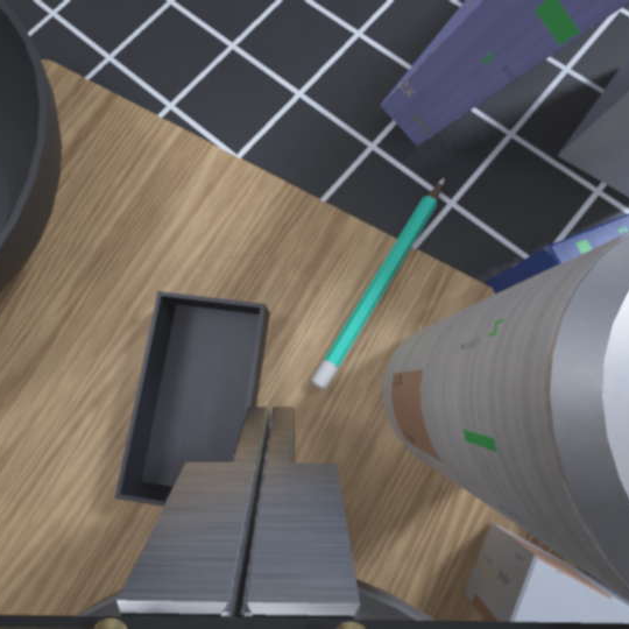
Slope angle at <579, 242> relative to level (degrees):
1
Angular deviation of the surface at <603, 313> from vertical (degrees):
45
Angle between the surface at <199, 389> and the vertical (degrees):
90
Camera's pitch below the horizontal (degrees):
79
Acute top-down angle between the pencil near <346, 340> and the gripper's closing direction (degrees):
57
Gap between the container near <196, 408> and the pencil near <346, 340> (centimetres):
2.4
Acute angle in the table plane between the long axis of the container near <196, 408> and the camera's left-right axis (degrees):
83
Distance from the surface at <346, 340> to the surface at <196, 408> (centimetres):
7.7
